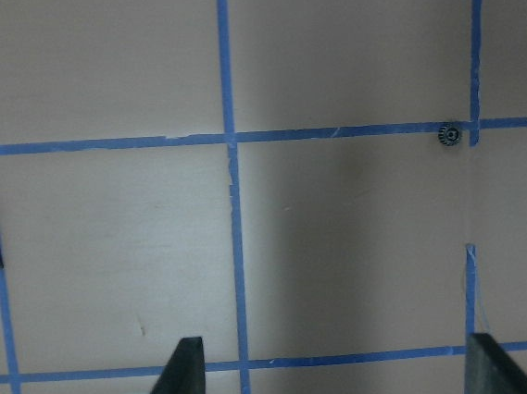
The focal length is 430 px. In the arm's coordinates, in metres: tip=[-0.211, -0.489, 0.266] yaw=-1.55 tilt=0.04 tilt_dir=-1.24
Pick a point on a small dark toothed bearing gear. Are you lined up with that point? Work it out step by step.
Small dark toothed bearing gear: at (449, 133)
Where the gripper would land: (302, 219)
Offset right in the picture ~ 0.147 m
Offset up in the picture ~ 0.084 m
Picture right, in the arm's axes = (cos(yaw), sin(yaw)) = (cos(-1.55), sin(-1.55)) = (0.021, -1.000)
Picture up, in the arm's axes = (-sin(yaw), cos(yaw)) = (1.000, 0.021)
Move = offset right * picture right + offset up * picture up = 0.147 * (0.021, -1.000) + 0.084 * (1.000, 0.021) = (0.087, -0.145) m
Target = tip + move = (-0.211, -0.489) + (0.087, -0.145) = (-0.124, -0.634) m
Length of the move = sqrt(0.087**2 + (-0.145)**2) = 0.169 m
Lined up (within 0.02 m)? 0.169 >= 0.02, so no
